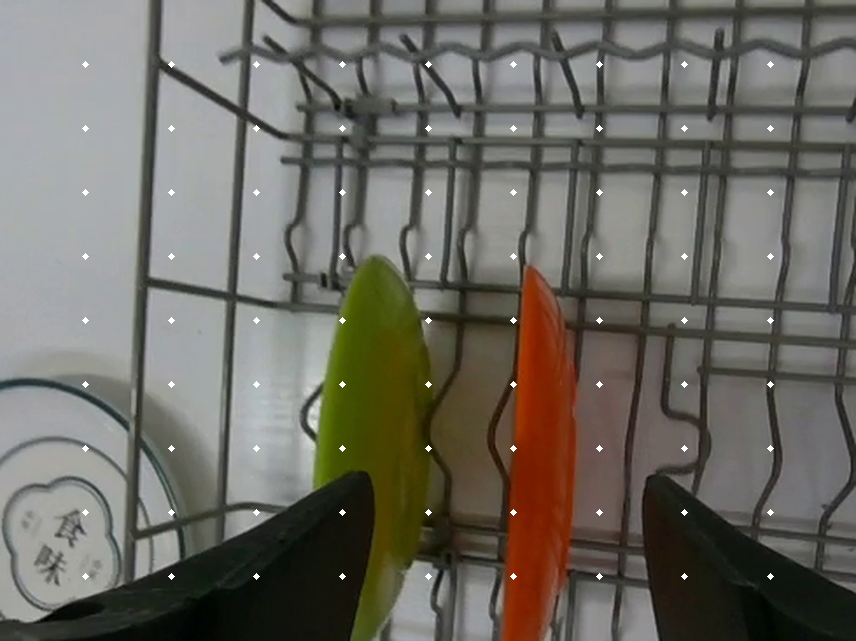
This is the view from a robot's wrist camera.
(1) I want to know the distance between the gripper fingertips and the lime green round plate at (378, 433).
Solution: approx. 7.9 cm
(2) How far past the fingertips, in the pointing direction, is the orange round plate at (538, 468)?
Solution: approx. 2.8 cm
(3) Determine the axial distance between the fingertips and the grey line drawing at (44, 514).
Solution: approx. 10.8 cm
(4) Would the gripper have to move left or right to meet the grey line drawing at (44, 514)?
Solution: left
